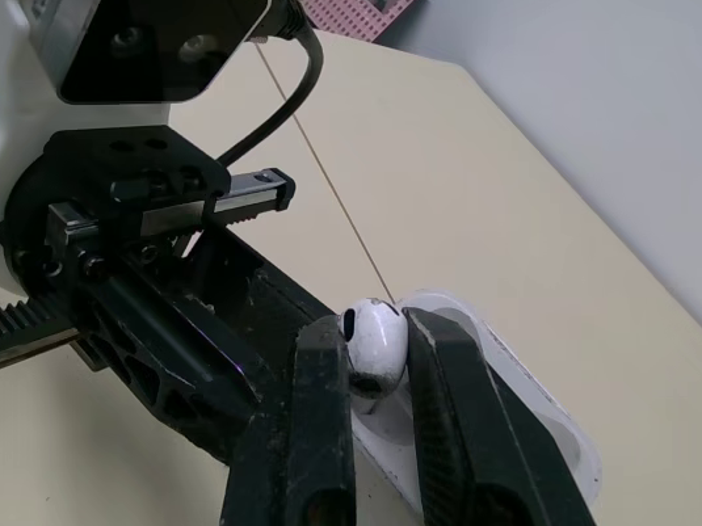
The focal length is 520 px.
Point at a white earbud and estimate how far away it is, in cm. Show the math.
Position in the image: (374, 329)
Opposite edges: (368, 300), (386, 395)
Span in the image = sqrt((386 - 368)**2 + (395 - 300)**2) = 97 px
Actual span ~ 1.8 cm
Depth = focal length * actual span / span in the image = 520 * 1.8 / 97 = 9.6 cm
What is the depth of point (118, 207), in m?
0.116
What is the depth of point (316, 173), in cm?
45.7
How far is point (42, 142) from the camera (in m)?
0.119
